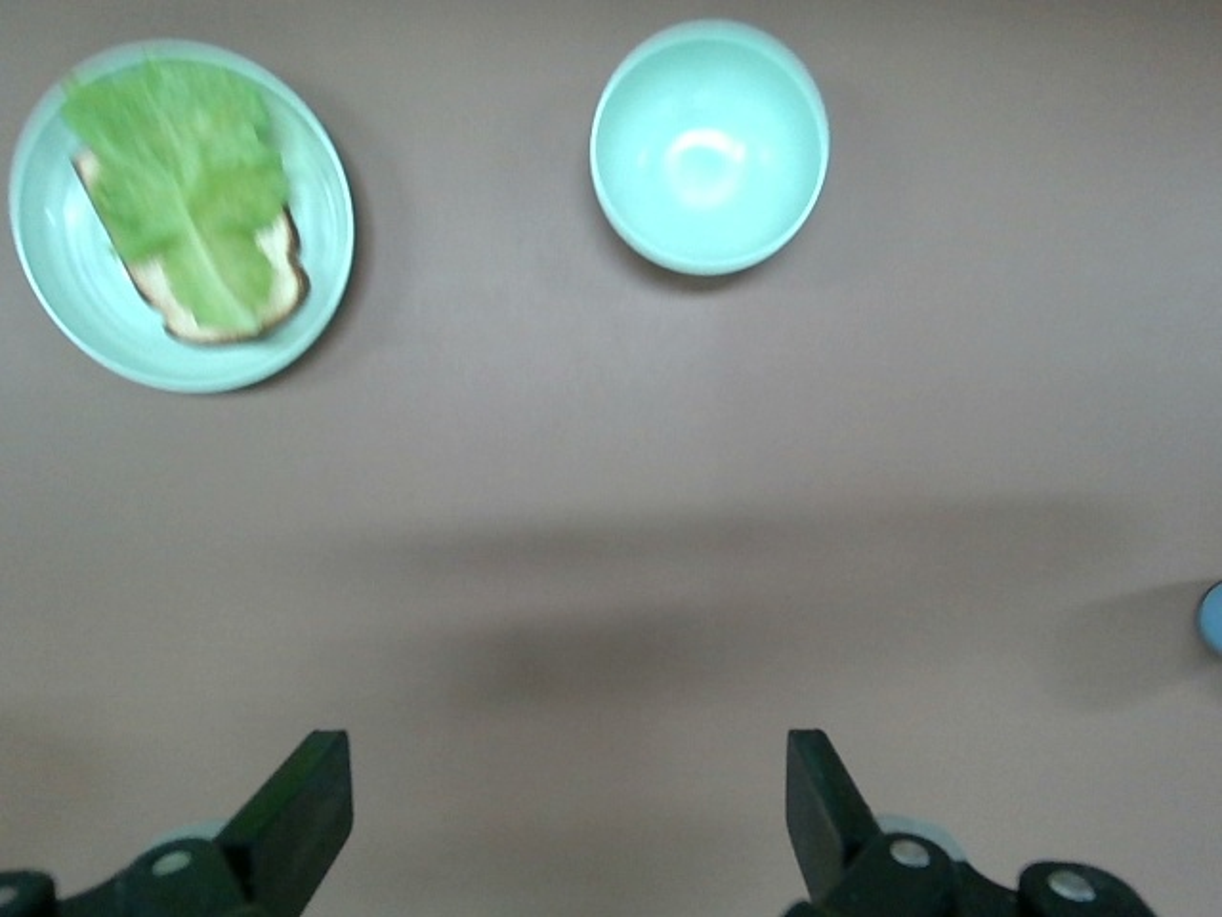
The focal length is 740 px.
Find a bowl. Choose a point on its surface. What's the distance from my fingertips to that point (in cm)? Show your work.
Where the fingertips would meet: pixel (570, 746), depth ≈ 16.4 cm
Bowl: pixel (711, 142), depth ≈ 45.7 cm
Ahead = object depth - fingertip depth = 45.7 - 16.4 = 29.3 cm
Right of the fingertips ≈ 6.9 cm
Down from the fingertips ≈ -26.3 cm
Distance = √(ahead² + right² + down²) = √(29.3² + 6.9² + (-26.3)²) = 40.0 cm
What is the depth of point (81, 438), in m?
0.476
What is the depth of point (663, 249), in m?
0.441
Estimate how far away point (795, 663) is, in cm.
50.8
